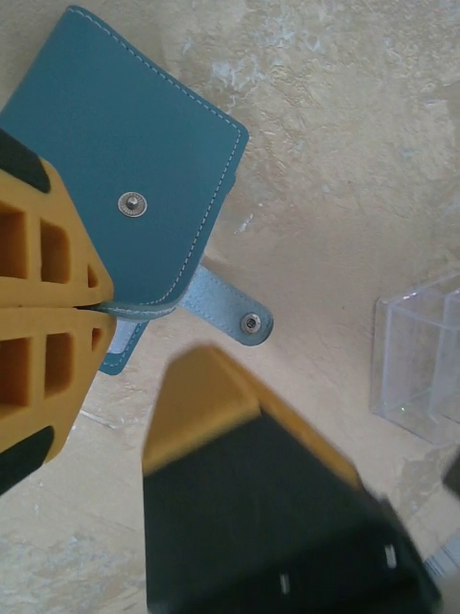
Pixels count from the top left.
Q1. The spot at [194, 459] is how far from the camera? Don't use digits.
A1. ninety-four millimetres

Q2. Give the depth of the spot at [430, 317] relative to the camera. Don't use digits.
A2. two hundred sixty-eight millimetres

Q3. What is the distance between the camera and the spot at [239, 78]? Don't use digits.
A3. one hundred fifty-three millimetres

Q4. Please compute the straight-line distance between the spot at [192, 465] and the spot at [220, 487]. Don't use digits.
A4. nine millimetres

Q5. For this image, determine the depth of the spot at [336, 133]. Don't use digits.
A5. one hundred seventy-nine millimetres

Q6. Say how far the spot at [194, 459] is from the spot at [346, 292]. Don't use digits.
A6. one hundred sixty-two millimetres

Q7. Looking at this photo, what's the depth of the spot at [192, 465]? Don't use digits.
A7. ninety-four millimetres

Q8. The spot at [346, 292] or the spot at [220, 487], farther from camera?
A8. the spot at [346, 292]

